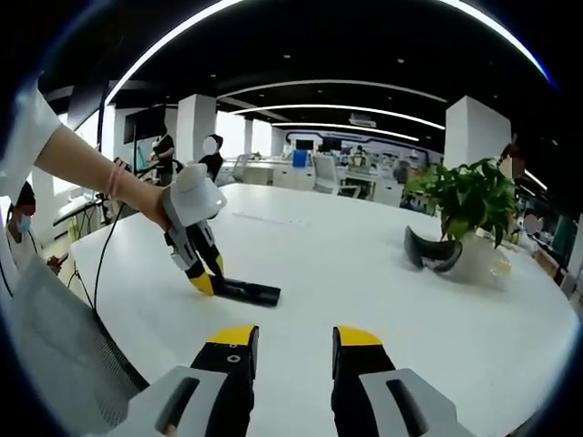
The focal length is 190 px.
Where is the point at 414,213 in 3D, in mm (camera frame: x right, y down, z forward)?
(665, -117, 898)

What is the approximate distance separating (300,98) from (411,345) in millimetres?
5016

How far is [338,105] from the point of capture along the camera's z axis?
12.756 ft

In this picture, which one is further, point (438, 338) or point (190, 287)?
point (190, 287)

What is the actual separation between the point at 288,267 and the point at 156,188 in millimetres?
285

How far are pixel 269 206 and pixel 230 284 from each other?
52.8 cm

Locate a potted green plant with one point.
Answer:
[469,205]

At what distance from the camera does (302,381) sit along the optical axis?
171mm

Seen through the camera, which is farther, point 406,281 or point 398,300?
point 406,281

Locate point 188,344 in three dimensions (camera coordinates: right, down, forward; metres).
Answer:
(-0.138, 0.145, 0.197)

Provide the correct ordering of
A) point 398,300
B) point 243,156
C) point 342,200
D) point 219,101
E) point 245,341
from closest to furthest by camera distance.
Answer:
point 245,341
point 398,300
point 342,200
point 243,156
point 219,101

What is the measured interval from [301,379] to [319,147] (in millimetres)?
5231

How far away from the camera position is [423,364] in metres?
0.171

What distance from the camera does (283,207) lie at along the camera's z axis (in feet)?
2.612

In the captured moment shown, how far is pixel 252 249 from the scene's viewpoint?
0.448m

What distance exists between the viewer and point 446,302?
0.278 m

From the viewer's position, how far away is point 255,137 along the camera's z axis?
4.884 metres

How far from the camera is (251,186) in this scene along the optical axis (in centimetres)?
120.3
